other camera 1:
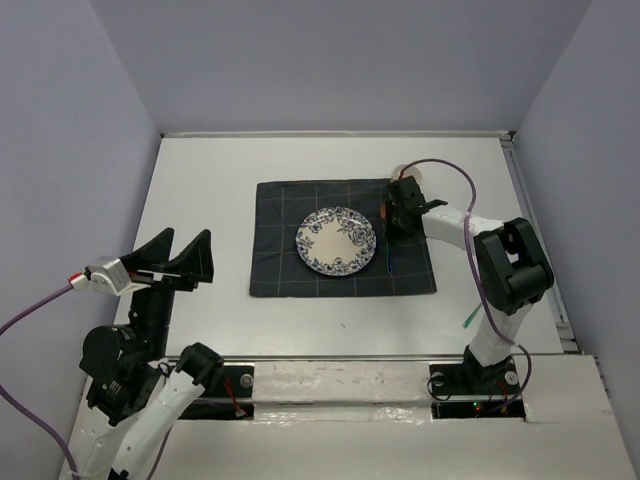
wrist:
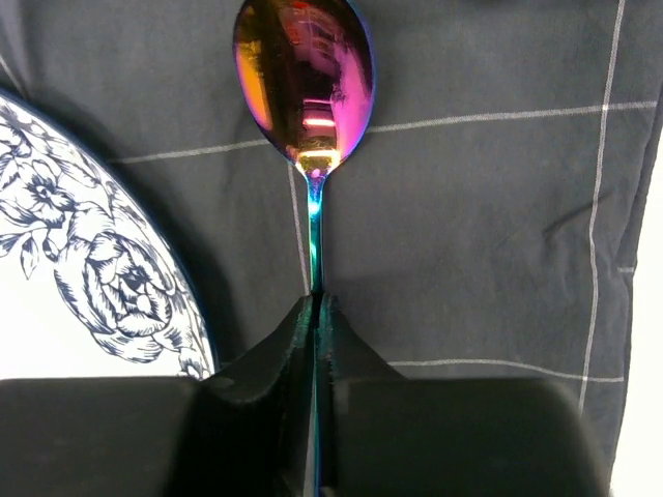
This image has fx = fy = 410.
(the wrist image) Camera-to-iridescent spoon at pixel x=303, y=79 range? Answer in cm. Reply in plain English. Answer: 11 cm.
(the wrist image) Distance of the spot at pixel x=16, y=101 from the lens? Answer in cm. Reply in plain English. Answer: Estimated at 13 cm.
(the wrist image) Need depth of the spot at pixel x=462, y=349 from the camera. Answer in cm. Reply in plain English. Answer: Roughly 16 cm.
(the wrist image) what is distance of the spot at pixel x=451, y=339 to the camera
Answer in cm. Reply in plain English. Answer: Its depth is about 15 cm.
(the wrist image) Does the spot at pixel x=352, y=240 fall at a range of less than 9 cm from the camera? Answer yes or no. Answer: no
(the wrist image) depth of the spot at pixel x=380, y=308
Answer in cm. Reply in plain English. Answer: Looks like 16 cm.
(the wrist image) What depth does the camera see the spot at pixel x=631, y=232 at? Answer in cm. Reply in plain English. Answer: About 13 cm.
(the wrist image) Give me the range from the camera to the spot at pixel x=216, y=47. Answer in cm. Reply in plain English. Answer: Somewhere near 13 cm.
